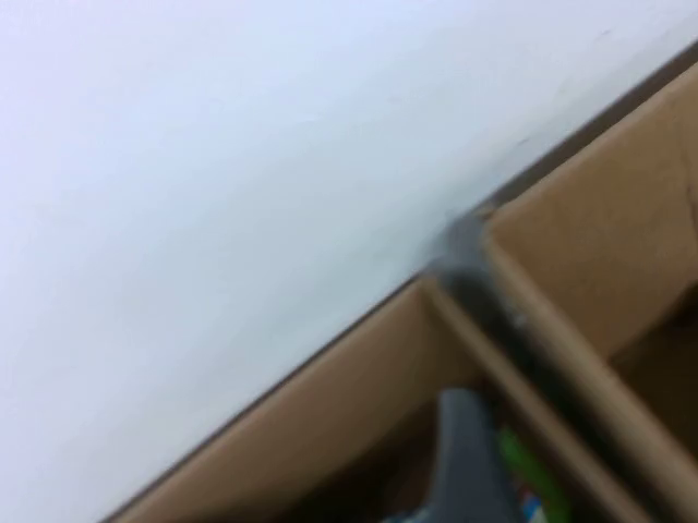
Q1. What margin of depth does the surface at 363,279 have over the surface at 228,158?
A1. I'd say 0.062 m.

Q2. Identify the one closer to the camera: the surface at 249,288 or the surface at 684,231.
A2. It looks like the surface at 249,288 is nearer.

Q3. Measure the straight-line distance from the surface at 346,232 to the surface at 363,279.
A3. It's about 0.029 m.

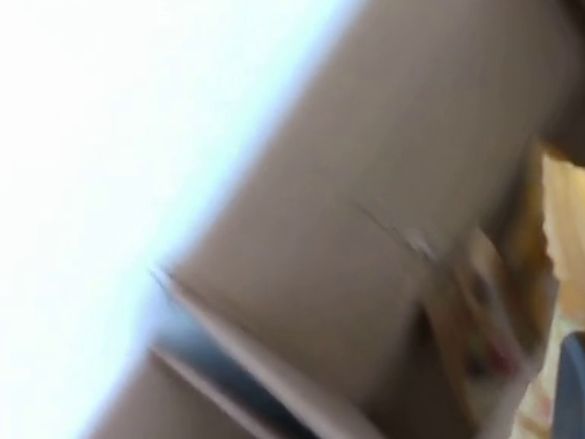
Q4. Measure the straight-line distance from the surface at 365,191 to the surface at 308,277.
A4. It's about 0.051 m.

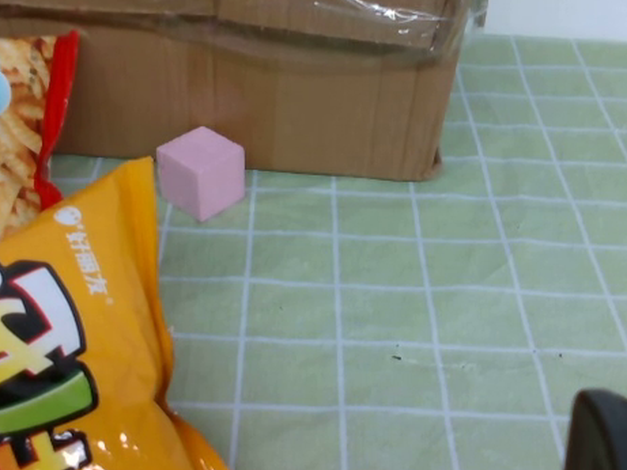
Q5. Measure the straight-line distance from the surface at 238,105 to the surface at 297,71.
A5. It's about 0.046 m.

